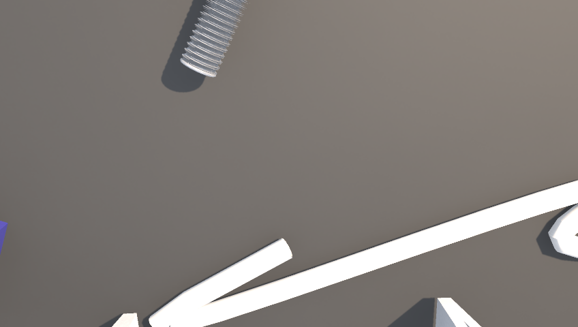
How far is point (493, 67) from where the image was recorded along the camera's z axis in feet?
0.44

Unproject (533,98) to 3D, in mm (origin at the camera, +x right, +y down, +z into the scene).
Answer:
(69, -18, 138)

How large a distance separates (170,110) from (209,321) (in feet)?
0.21

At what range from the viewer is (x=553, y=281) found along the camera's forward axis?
15.8cm

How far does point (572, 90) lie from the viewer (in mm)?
138

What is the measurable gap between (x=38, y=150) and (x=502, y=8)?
13.2cm

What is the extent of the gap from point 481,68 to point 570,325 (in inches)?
3.74

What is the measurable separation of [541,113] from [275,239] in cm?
8.5

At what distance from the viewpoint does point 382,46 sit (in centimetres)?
13.1

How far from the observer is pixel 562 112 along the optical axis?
0.14 meters

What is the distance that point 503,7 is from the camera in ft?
0.43

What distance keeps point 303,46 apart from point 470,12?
4.5 cm

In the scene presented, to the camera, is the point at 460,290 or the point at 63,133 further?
the point at 460,290

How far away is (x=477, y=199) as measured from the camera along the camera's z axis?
147mm

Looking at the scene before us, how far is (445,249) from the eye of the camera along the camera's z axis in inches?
5.96

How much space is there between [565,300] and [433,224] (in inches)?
2.16

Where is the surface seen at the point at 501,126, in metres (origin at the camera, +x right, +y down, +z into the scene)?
(0.061, -0.011, 0.140)

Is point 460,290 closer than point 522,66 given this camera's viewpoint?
No

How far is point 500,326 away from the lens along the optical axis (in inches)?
6.37

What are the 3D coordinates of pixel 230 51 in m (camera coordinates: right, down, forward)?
(-0.016, -0.030, 0.129)
